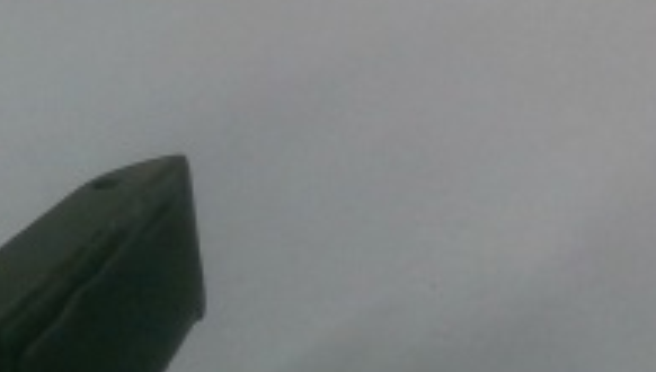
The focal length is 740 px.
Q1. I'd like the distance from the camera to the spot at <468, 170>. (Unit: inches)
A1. 6.2

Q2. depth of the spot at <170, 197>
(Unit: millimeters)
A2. 86

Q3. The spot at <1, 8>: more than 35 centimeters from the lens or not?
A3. nope

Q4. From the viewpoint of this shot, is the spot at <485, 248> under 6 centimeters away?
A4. nope

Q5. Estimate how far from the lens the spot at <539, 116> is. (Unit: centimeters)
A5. 16.4

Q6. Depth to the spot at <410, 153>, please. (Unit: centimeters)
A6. 16.1

